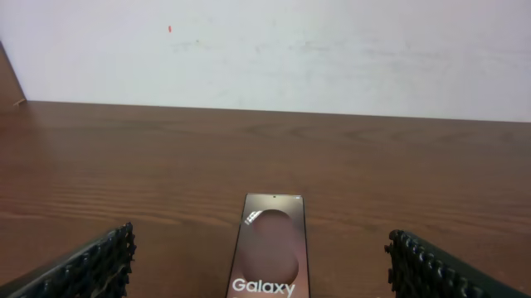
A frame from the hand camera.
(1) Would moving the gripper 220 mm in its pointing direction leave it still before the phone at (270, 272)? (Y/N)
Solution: N
